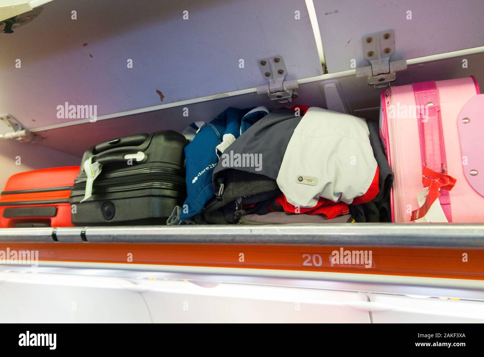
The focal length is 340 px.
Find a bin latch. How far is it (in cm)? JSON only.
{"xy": [380, 59], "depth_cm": 90.8}
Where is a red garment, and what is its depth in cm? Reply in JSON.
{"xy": [318, 209], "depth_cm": 88.3}
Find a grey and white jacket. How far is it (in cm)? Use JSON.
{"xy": [307, 156], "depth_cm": 86.8}
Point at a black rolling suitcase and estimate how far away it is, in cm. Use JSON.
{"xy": [132, 181], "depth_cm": 103.7}
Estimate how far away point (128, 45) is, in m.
1.003
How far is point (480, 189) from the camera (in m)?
0.753
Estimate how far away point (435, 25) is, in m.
0.823
